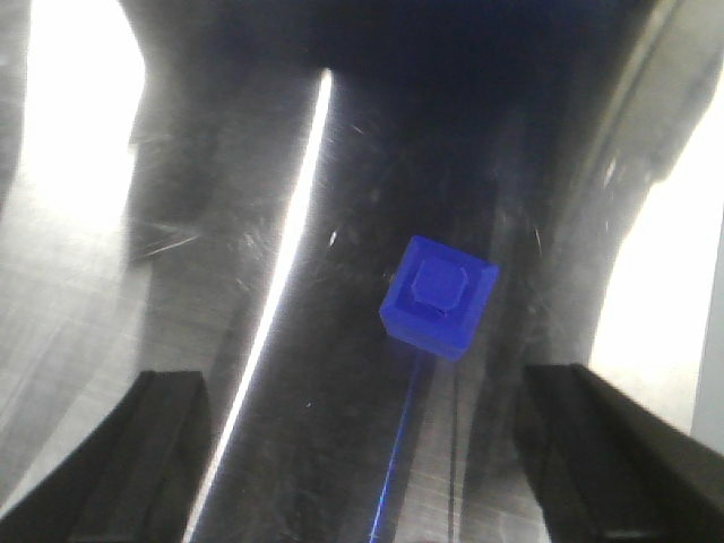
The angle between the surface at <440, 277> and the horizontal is 8 deg.
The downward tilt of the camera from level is 72 deg.
